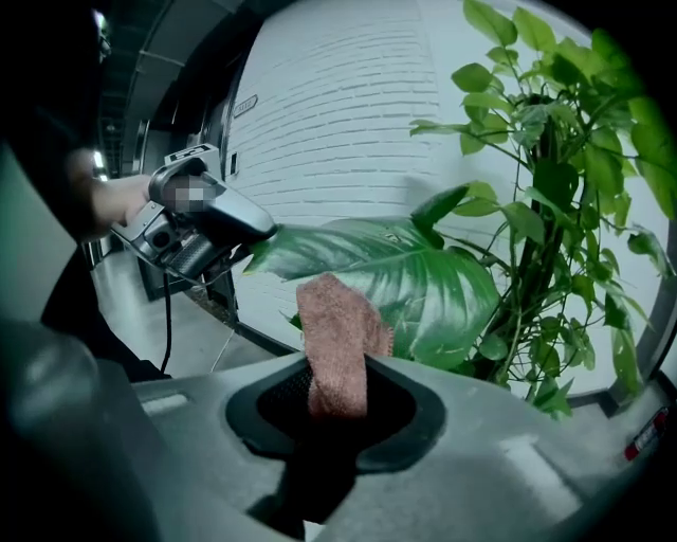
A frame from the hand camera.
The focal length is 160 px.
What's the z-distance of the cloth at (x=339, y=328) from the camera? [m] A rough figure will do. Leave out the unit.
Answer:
0.09
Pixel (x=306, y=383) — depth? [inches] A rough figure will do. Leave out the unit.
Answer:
3
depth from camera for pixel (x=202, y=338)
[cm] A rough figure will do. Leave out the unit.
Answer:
114
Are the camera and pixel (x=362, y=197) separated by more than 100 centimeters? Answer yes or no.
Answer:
no
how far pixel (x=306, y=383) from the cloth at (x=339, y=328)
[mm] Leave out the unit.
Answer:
38
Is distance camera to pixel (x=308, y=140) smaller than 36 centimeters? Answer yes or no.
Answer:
no
